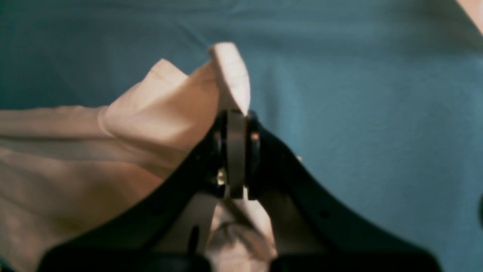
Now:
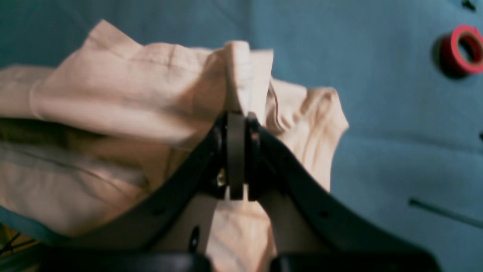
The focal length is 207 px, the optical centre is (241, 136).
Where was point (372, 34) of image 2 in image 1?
[414, 182]
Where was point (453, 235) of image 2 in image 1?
out of view
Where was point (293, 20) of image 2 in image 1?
[322, 159]
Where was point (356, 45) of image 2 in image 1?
[394, 194]
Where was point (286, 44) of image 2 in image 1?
hidden
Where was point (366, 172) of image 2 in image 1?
out of view
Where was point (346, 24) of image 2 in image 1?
[384, 168]
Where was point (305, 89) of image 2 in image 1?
hidden
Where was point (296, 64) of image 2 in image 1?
hidden
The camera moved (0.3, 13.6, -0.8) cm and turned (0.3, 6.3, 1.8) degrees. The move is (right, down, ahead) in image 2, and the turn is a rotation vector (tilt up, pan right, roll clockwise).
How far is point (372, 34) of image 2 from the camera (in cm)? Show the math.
Same point in image 1: (414, 182)
Lens distortion: small
Without the rotation = (414, 182) rotated by (-0.3, -6.3, -1.8) degrees = (380, 175)
Parallax in y = 175 - 34 = 141 px
Pixels from centre = 175 - 136 = 39 px
Depth = (focal length * move down - pixels from centre * move ahead) / parallax = (207 * 13.6 - 39 * (-0.8)) / 141 = (2815.2 - (-31.2)) / 141 = 2846.4 / 141 = 20.2 cm
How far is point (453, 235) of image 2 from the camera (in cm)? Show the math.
Same point in image 1: out of view, so can't triangulate
Estimated depth ≈ 18.8 cm
